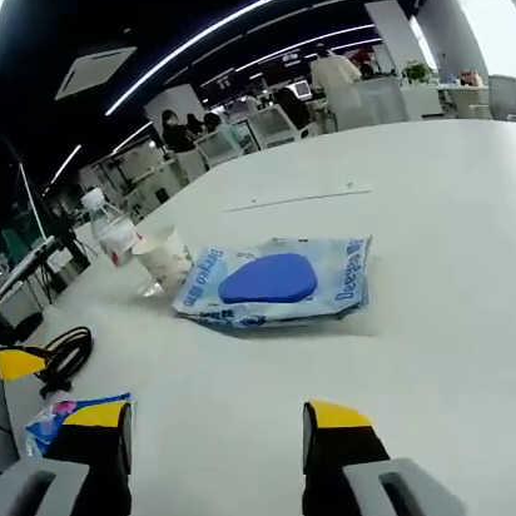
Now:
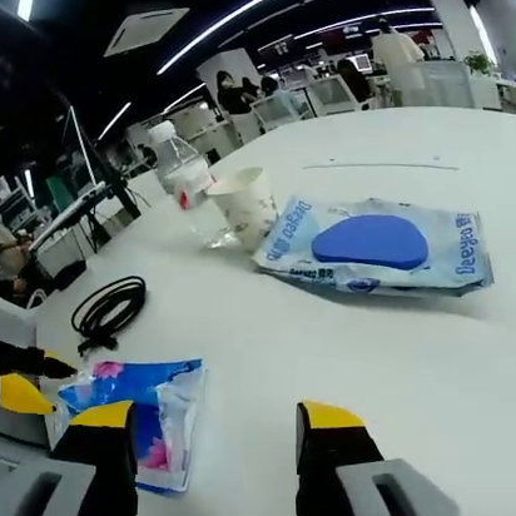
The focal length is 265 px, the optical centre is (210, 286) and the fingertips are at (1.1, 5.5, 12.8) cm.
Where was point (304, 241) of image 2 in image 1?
[215, 285]
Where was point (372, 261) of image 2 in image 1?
[265, 298]
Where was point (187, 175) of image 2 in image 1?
[116, 236]
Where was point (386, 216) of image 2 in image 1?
[284, 254]
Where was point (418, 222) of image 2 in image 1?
[312, 256]
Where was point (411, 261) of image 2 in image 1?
[298, 294]
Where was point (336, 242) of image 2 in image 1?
[237, 285]
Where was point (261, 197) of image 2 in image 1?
[175, 252]
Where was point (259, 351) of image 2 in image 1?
[178, 383]
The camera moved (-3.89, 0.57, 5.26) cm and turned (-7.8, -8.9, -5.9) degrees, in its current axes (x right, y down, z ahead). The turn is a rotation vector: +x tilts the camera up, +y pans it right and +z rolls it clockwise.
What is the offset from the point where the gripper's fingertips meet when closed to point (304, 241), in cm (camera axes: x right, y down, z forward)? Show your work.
In image 1: (215, 285)
Lens distortion: too large to triangulate
Depth by eye ≈ 25.3 cm
Right of the camera ≈ 9.5 cm
Down from the camera ≈ -4.6 cm
Offset = (right, down, depth) - fingertips = (9.5, -4.6, 25.3) - (1.1, 5.5, 12.8) = (8.4, -10.1, 12.5) cm
Is that point where the fingertips would close? no
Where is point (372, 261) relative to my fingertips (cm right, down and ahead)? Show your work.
In image 1: (265, 298)
Lens distortion: too large to triangulate
Depth by eye ≈ 17.8 cm
Right of the camera ≈ 12.6 cm
Down from the camera ≈ -2.0 cm
Offset = (right, down, depth) - fingertips = (12.6, -2.0, 17.8) - (1.1, 5.5, 12.8) = (11.5, -7.5, 5.0) cm
Is that point where the fingertips would close? no
